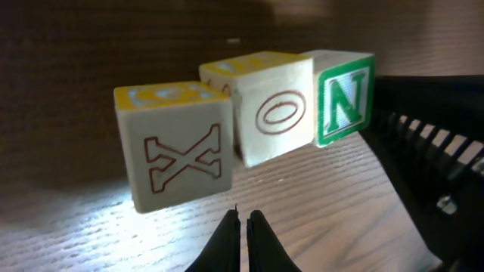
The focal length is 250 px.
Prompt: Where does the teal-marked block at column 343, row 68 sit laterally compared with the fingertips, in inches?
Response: 1.4 inches right

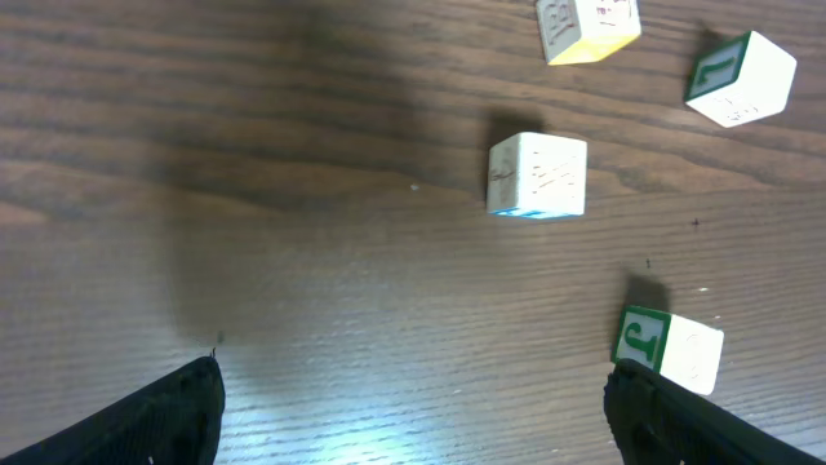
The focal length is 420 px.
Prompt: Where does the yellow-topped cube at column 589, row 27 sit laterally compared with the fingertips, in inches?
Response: 2.9 inches right

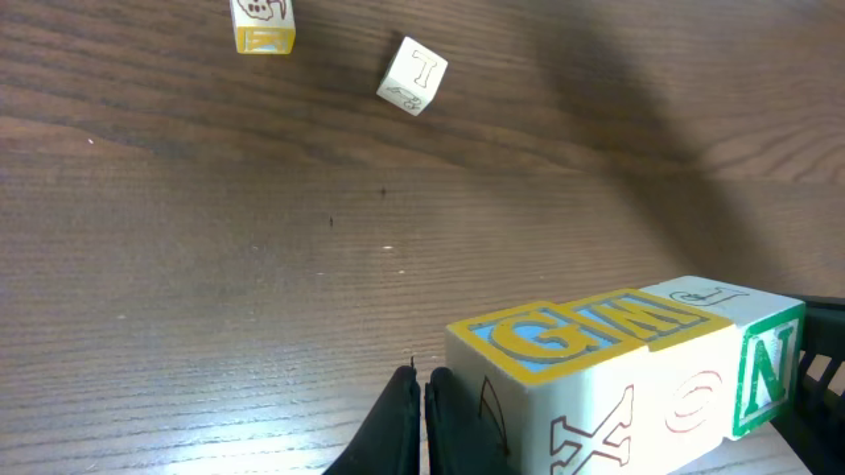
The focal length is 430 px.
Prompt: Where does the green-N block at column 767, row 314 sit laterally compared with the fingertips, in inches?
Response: 3.2 inches right

